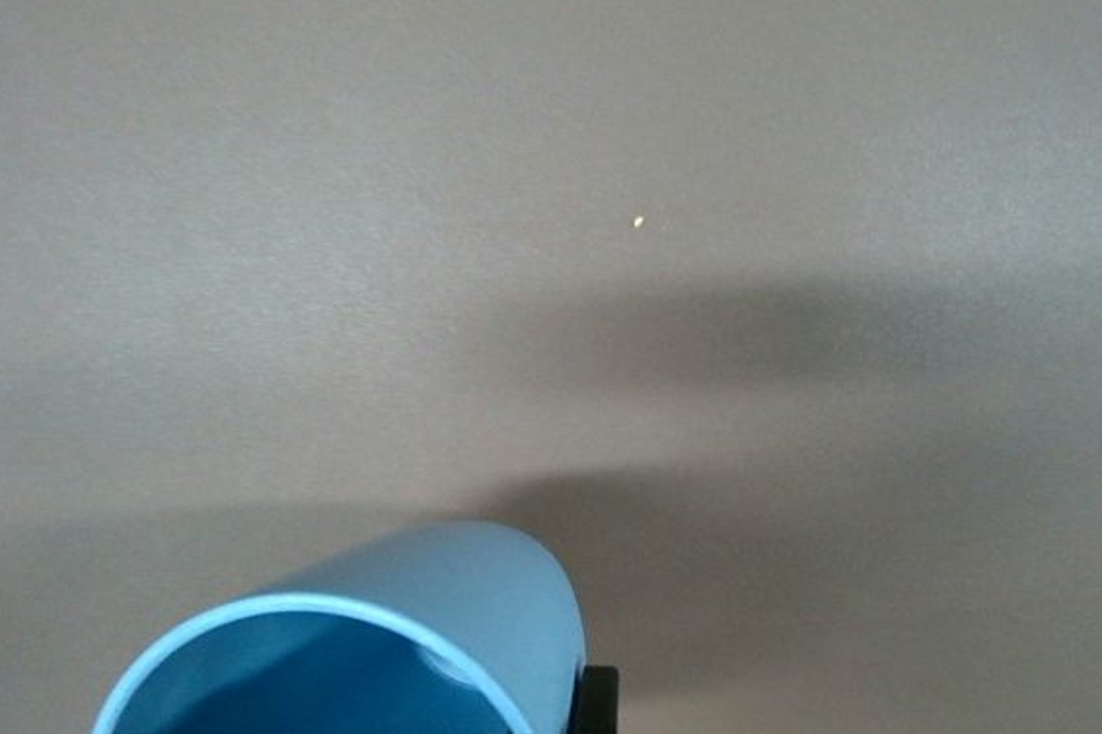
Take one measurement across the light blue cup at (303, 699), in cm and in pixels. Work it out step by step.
Actual size ≈ 7.5 cm
Opposite edges: (117, 685), (567, 721)
Apparent size = √((567 − 117)² + (721 − 685)²) = 451 px
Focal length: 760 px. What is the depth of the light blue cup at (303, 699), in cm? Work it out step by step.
Distance = focal length × actual size / apparent size = 760 × 7.5 / 451 = 12.6 cm
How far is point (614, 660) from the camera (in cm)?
24.7
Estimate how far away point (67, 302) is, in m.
0.213
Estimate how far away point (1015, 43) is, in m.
0.218
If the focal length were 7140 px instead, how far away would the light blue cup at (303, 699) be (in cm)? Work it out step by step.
Distance = focal length × actual size / apparent size = 7140 × 7.5 / 451 = 118.7 cm
